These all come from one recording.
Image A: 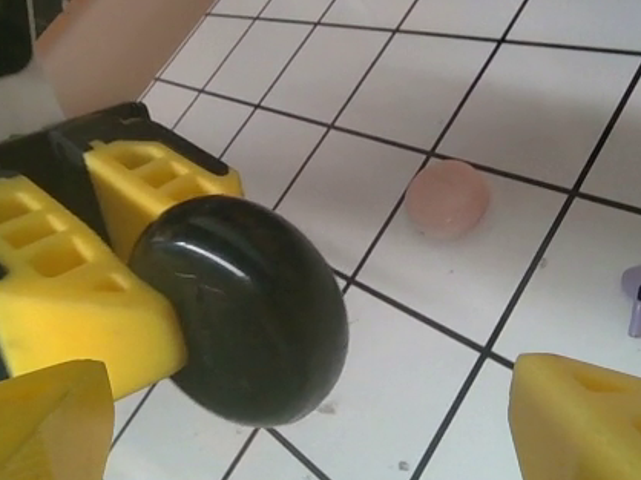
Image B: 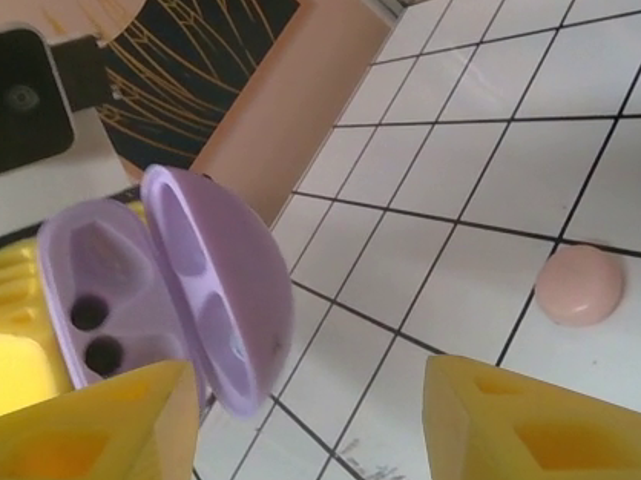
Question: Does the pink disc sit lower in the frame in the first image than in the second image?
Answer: no

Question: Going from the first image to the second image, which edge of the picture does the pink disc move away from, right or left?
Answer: left

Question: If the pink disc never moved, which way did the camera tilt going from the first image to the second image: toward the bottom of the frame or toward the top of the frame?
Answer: toward the top of the frame

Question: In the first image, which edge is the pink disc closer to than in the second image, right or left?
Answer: left

